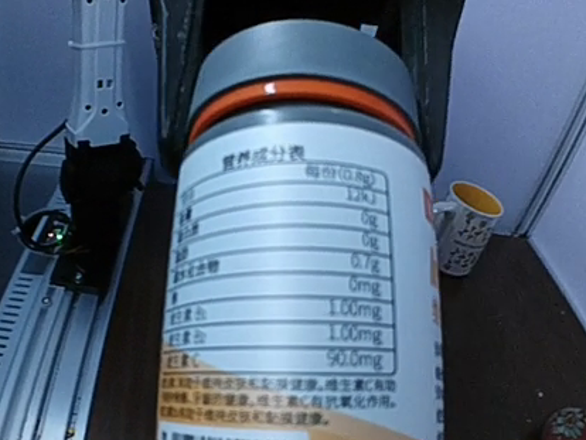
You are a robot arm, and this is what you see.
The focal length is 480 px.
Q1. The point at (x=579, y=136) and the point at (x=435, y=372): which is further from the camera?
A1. the point at (x=579, y=136)

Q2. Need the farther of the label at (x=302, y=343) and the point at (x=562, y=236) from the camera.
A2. the point at (x=562, y=236)

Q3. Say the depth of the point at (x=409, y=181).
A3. 8.2 cm

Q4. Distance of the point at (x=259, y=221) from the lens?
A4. 7.3 cm

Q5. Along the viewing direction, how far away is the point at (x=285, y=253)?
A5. 7.0 cm

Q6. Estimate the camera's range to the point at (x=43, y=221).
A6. 57.8 cm

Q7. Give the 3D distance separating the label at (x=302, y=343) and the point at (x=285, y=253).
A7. 1.3 cm

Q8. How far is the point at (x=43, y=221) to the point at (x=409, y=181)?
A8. 60.8 cm

